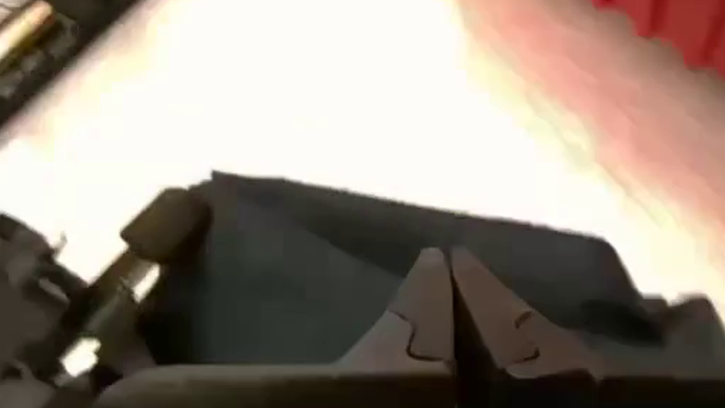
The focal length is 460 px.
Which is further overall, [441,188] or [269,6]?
[269,6]

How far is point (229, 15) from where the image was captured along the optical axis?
446mm

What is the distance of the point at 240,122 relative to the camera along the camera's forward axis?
0.387 m

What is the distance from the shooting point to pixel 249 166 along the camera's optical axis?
0.366 metres

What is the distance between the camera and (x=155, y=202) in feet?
0.874

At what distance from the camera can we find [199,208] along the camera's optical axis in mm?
272

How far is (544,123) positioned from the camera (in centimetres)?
27.7

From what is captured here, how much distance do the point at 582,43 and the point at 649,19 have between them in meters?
0.064

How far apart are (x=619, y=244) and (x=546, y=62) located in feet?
0.415

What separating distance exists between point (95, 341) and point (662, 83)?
0.342 metres

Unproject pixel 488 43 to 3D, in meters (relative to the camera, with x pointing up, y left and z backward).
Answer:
(0.111, -0.087, -0.314)

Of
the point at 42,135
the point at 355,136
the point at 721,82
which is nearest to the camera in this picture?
the point at 721,82

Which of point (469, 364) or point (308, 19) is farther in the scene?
point (308, 19)

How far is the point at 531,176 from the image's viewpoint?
270 mm

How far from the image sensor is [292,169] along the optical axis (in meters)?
0.347

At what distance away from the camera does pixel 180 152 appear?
402 mm

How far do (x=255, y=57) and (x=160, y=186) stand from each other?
13.4 cm

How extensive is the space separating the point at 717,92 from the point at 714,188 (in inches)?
2.24

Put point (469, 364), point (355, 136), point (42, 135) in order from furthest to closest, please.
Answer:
point (42, 135), point (355, 136), point (469, 364)

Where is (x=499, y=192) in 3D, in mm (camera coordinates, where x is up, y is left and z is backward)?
(7, -83, -274)

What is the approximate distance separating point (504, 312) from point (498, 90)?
25.3 centimetres

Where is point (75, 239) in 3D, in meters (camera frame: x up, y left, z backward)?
(-0.030, 0.243, -0.415)
